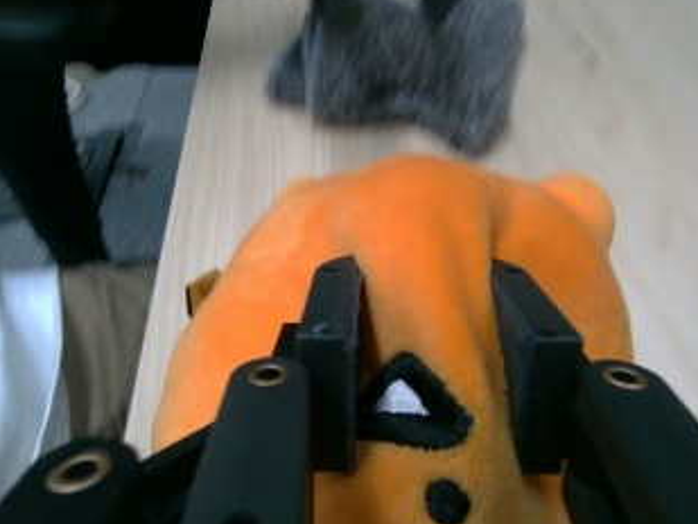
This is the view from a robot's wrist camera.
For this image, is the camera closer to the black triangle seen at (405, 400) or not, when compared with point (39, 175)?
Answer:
Yes.
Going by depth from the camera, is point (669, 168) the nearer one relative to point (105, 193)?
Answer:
Yes.
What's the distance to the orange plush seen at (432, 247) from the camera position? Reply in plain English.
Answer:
Seen from the camera, the orange plush seen at (432, 247) lies at a depth of 8.5 cm.
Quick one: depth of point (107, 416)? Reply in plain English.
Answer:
Point (107, 416) sits 29.7 cm from the camera.
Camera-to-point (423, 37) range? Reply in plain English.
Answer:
Relative to the camera, point (423, 37) sits at a depth of 26.6 cm.
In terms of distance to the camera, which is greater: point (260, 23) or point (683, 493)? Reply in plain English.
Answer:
Out of point (260, 23) and point (683, 493), the one further from the camera is point (260, 23).
